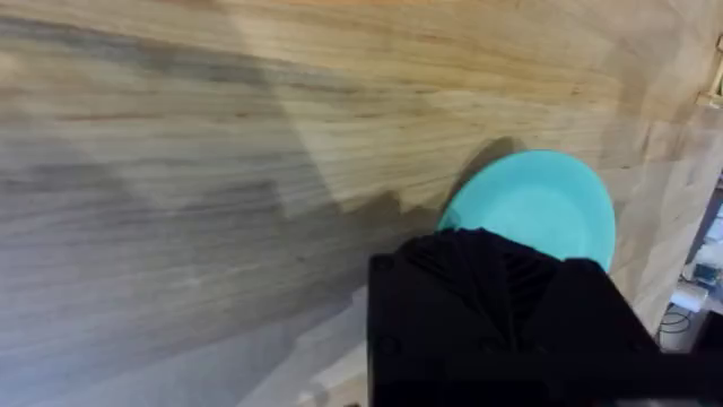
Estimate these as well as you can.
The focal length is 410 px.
What is the distance between point (240, 289) and the turquoise plate at (540, 208), measured point to point? Tell me briefly.

Somewhere around 16.0 centimetres.

From the camera's point of view, which is nearer: the turquoise plate at (540, 208) or point (120, 192)? Answer in a sentence.

I'd say point (120, 192).

If I drew a straight line from point (235, 313) to point (242, 375), how long would it be? Tell me briefly.

approx 2.7 centimetres

Checking: how far is point (298, 224) from my camera right now? Answer in a sentence.

It's 14.5 centimetres away.

Tell me how far into the scene point (115, 299) sits, measured from the camera. Answer in a sentence.

The depth is 11.1 centimetres.

Compute the depth of point (235, 313) in camera coordinates. Answer in a sentence.

It's about 13.9 centimetres away.

Does the camera see point (242, 375) from a shorter distance than point (536, 62)?

Yes

What is the direct line distance between point (115, 299) and point (536, 62)? Tell me briefly.

Somewhere around 22.1 centimetres.

